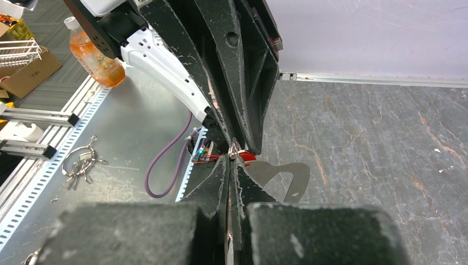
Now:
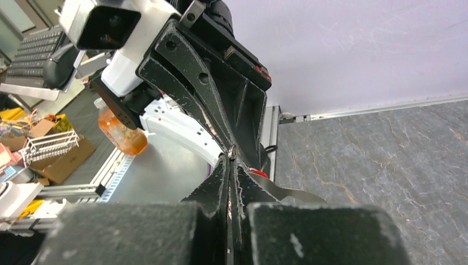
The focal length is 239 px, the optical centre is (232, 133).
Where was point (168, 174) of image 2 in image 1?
[147, 113]
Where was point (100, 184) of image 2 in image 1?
[73, 113]
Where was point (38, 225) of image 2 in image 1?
[6, 147]
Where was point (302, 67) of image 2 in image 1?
[300, 23]
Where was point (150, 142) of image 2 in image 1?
[128, 75]
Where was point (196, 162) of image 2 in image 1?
[177, 105]
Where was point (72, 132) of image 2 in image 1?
[32, 42]
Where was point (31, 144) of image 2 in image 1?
out of view
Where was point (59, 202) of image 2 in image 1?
[27, 125]
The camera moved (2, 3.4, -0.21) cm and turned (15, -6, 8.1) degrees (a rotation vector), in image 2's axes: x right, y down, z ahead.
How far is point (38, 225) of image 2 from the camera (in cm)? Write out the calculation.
Same point in image 1: (6, 147)
Lens distortion: small
Without the rotation = (6, 147) rotated by (-15, 6, -8.1) degrees = (45, 238)
Disparity in y = 238 − 225 = 13 px
Pixels from centre = 238 − 133 = 105 px
Depth = (focal length × move down − pixels from centre × move ahead) ÷ disparity = (239 × 3.4 − 105 × (-0.21)) ÷ 13 = (812.6 − (-22.05)) ÷ 13 = 834.65 ÷ 13 = 64.2 cm
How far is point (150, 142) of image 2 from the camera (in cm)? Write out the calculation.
Same point in image 1: (128, 75)
Lens distortion: small
Without the rotation = (128, 75) rotated by (-15, 6, -8.1) degrees = (156, 152)
Disparity in y = 152 − 142 = 10 px
Pixels from centre = 152 − 133 = 19 px
Depth = (focal length × move down − pixels from centre × move ahead) ÷ disparity = (239 × 3.4 − 19 × (-0.21)) ÷ 10 = (812.6 − (-3.99)) ÷ 10 = 816.59 ÷ 10 = 81.7 cm
